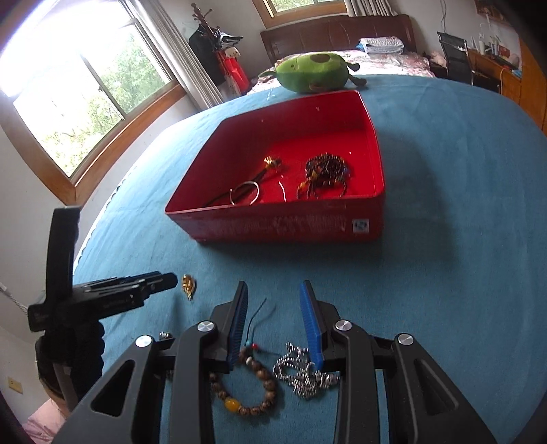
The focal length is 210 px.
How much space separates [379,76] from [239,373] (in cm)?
68.2

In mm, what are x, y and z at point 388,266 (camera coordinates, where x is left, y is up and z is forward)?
(-108, -31, 174)

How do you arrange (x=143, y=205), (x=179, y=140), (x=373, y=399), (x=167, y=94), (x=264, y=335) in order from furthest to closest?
(x=167, y=94) → (x=179, y=140) → (x=143, y=205) → (x=264, y=335) → (x=373, y=399)

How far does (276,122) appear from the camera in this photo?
331 mm

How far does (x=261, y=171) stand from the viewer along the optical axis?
0.303 meters

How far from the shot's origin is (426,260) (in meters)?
0.160

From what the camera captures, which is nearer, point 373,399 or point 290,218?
point 373,399

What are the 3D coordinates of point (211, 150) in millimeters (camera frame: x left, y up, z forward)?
(102, 137, 320)

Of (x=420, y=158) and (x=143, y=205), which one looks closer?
(x=420, y=158)

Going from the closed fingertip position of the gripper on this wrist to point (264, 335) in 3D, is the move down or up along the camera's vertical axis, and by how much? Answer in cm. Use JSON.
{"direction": "down", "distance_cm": 6.0}

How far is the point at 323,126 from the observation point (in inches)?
12.37

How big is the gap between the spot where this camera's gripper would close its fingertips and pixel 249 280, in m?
0.095

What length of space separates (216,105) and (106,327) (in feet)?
6.861

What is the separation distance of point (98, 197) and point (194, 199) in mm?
1312

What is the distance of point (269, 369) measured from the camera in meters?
0.162

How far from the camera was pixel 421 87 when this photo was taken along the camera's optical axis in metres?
0.315

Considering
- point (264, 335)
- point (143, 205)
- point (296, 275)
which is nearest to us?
point (264, 335)

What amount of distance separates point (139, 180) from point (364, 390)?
2.288 feet

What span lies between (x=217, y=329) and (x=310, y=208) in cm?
12.1

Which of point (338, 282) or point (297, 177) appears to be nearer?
point (338, 282)

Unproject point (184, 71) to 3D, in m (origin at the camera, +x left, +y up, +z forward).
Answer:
(0.793, 1.456, 1.349)

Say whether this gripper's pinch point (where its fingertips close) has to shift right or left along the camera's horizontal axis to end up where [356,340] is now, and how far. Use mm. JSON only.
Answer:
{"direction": "right", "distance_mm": 30}

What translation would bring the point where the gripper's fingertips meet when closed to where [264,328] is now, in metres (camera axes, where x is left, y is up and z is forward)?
(0.009, -0.054, 0.056)

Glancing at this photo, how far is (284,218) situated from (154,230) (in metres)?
0.277

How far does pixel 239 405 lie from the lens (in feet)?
0.472

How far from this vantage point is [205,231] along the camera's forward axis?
0.244 metres

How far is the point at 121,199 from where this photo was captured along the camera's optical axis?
1.731 feet
